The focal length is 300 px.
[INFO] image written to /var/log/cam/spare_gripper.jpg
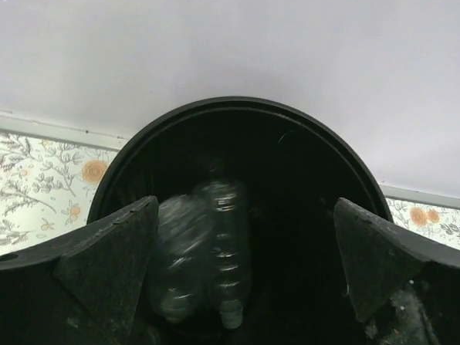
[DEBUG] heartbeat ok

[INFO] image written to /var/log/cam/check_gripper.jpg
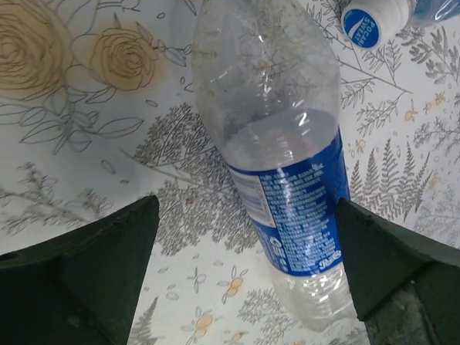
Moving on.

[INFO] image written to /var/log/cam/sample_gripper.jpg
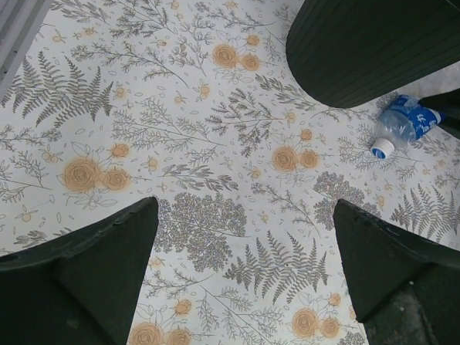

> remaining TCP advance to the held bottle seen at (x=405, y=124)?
11.2in in the pointing direction.
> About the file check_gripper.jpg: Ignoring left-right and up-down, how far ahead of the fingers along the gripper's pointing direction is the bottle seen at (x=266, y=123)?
About 0.7in along the axis.
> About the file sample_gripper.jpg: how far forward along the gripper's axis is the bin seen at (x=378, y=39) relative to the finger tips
About 8.9in along the axis.
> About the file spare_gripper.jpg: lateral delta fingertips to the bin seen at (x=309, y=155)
That's 2.4in right.
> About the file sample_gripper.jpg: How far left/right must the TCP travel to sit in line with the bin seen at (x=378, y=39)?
Estimate: 5.5in right.
